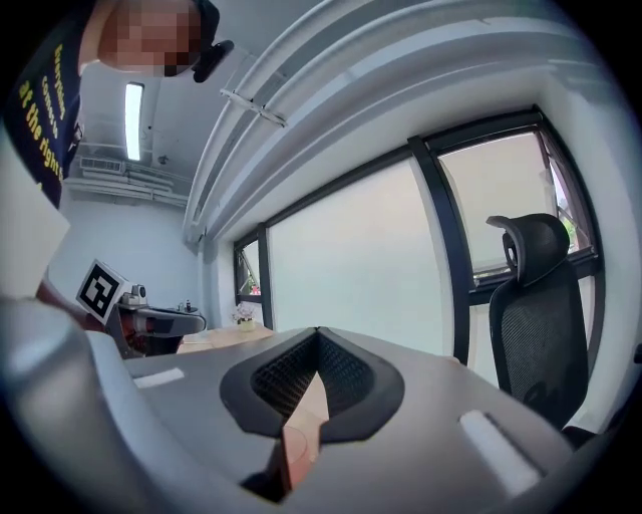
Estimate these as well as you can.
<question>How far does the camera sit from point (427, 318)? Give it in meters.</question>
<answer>0.692 m</answer>
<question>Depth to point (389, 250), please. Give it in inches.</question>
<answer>34.1 in</answer>
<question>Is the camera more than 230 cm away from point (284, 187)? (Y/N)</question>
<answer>N</answer>
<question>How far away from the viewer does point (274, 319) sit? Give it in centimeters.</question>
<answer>158.8 cm</answer>
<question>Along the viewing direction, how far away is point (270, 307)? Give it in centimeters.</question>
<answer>160.8 cm</answer>
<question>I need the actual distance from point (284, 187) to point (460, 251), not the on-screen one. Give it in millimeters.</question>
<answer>1196 mm</answer>
